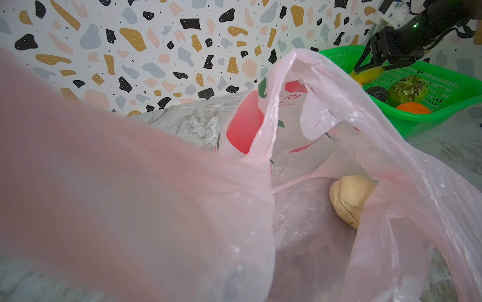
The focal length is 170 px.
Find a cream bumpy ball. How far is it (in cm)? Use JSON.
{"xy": [350, 191], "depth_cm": 25.4}
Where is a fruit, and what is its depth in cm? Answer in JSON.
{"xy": [415, 106], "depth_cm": 39.2}
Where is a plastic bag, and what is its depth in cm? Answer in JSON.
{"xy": [337, 263], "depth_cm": 24.8}
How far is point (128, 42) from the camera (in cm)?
45.8
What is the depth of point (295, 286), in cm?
23.4
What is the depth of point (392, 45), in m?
0.367
